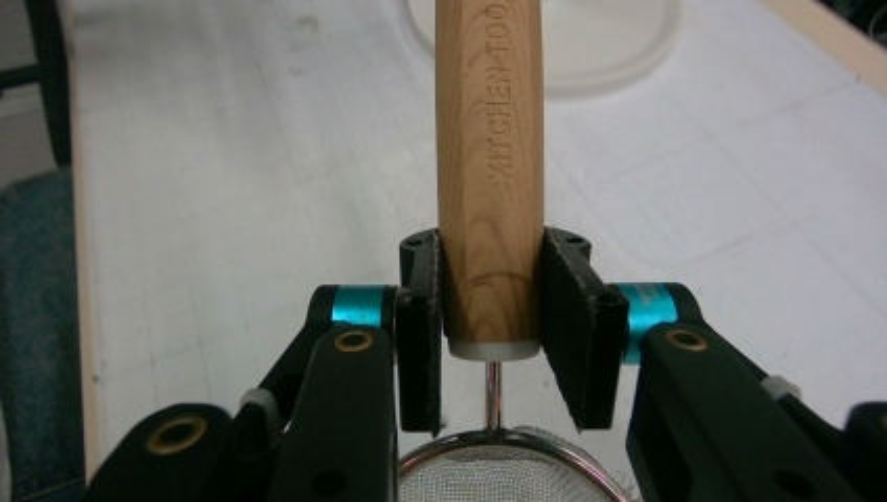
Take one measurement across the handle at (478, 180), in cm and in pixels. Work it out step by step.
Real size ≈ 2.3 cm
Edges: (438, 180), (542, 180)
Size in the image = 542 - 438 = 104 px
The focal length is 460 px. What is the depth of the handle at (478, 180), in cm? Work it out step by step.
Distance = focal length · real size / size in the image = 460 · 2.3 / 104 = 10.2 cm
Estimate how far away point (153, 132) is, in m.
0.293
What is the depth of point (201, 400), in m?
0.211
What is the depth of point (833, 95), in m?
0.306
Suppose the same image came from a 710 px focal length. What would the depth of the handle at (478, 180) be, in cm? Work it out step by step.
Distance = focal length · real size / size in the image = 710 · 2.3 / 104 = 15.7 cm
